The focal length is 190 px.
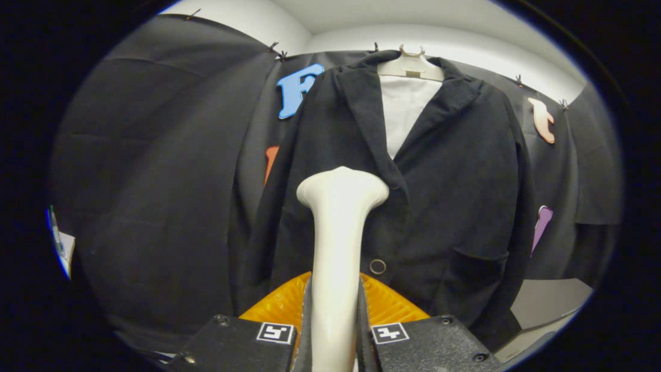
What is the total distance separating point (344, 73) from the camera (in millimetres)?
306

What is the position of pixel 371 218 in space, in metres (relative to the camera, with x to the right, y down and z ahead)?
(0.054, 0.049, 0.249)

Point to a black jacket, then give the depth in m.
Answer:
(447, 176), 0.230 m

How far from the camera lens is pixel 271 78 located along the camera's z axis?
922mm

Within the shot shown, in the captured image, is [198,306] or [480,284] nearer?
[480,284]

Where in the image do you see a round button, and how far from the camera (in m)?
[376,266], 0.228 m

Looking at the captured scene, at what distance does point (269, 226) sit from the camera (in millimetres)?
319

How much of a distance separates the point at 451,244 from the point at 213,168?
34.13 inches

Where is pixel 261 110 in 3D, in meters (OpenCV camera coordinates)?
(-0.357, -0.449, 0.893)

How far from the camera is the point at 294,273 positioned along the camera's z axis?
0.266m

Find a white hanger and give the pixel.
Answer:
(411, 67)

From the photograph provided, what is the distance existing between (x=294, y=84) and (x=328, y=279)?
1.046m

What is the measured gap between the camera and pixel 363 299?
9.5 cm

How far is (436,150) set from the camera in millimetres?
243

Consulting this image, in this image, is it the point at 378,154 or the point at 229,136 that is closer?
the point at 378,154

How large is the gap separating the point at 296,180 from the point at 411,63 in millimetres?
372

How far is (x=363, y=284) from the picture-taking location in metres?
0.114

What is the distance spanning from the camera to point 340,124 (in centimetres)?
29.2

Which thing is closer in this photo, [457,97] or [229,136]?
[457,97]

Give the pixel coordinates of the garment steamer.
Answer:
[337,247]

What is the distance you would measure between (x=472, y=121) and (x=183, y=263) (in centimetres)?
107.1
